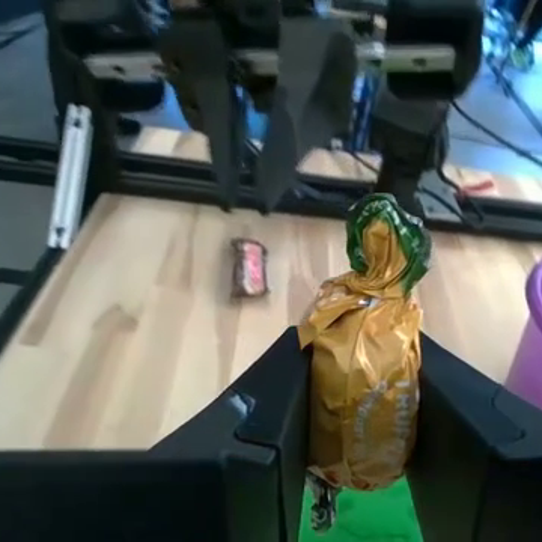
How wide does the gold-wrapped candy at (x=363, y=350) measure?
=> approx. 2.2 centimeters
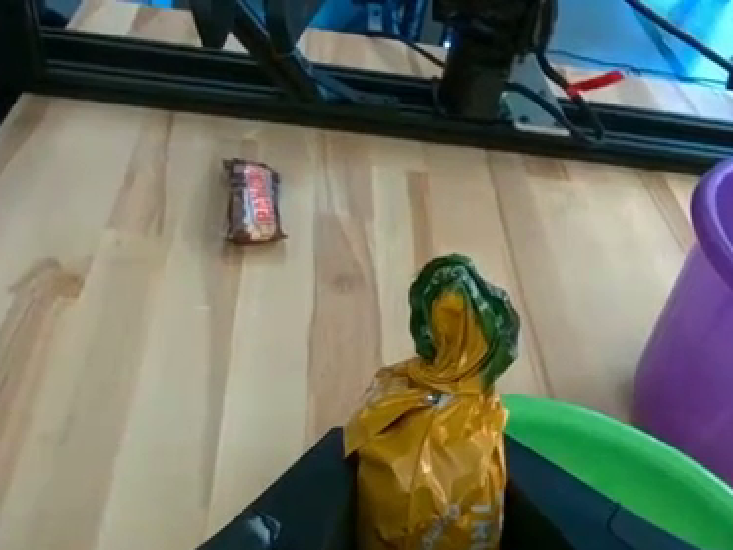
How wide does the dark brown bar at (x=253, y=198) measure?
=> approx. 3.4 centimeters
